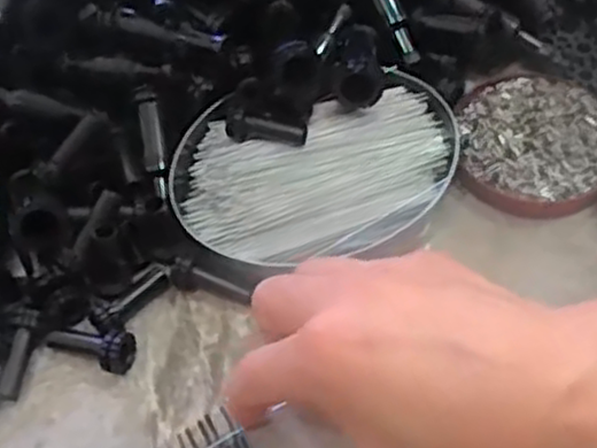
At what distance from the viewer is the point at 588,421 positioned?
0.234 meters

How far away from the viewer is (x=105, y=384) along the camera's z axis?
0.344 meters

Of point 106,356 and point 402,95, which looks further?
point 402,95

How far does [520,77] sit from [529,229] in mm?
86

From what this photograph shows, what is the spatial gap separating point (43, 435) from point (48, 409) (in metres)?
0.011

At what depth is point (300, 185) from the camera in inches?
14.76

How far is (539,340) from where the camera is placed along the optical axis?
9.75 inches

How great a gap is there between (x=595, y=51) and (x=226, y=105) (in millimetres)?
198

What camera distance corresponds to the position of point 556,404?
23.6 cm

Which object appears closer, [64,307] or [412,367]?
[412,367]

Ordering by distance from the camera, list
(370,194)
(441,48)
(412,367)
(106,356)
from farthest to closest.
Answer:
(441,48) → (370,194) → (106,356) → (412,367)

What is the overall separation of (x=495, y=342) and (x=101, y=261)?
0.598 feet

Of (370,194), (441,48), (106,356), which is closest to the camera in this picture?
(106,356)

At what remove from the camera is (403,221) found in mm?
359

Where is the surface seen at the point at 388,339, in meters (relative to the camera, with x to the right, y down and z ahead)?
(0.029, 0.037, 0.255)

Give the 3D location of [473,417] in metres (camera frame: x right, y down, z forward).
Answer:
(0.054, 0.059, 0.243)

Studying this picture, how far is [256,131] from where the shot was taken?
38.1 centimetres

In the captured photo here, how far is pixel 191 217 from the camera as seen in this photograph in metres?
0.371

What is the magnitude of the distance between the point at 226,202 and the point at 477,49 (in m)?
0.144

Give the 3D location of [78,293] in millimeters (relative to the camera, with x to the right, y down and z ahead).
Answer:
(-97, 31, 355)

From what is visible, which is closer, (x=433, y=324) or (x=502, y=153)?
(x=433, y=324)

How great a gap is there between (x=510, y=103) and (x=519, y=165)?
3.8 centimetres

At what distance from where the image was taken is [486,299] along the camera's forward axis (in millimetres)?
269
